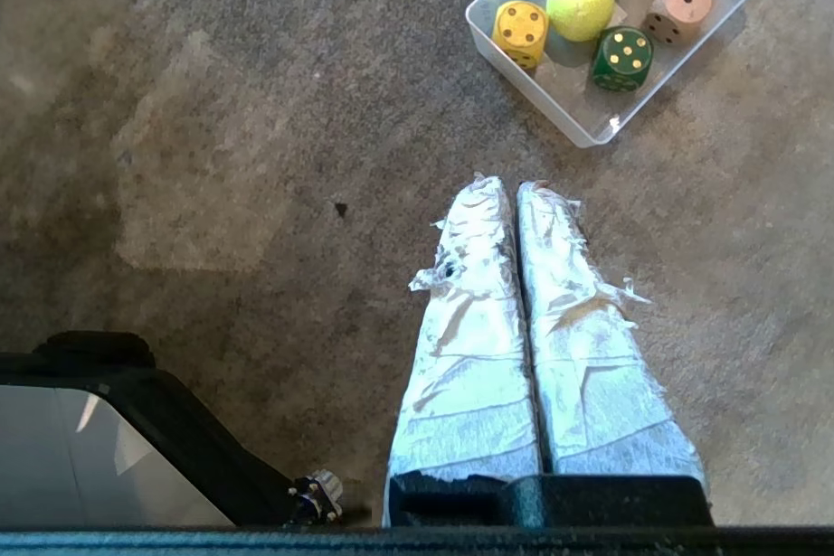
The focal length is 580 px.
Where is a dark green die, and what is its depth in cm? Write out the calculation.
Location: (621, 66)
Edge pixels: (615, 90), (631, 27)
Size in pixels = sqrt((631 - 615)**2 + (90 - 27)**2) = 65 px
Actual size ~ 6.1 cm
Depth = focal length * actual size / size in pixels = 580 * 6.1 / 65 = 54.4 cm
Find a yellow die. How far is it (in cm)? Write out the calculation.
Location: (520, 19)
Edge pixels: (513, 61), (526, 2)
Size in pixels = sqrt((526 - 513)**2 + (61 - 2)**2) = 60 px
Actual size ~ 5.7 cm
Depth = focal length * actual size / size in pixels = 580 * 5.7 / 60 = 55.1 cm
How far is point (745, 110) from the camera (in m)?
0.61
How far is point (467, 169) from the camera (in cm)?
59.9
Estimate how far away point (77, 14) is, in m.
0.61
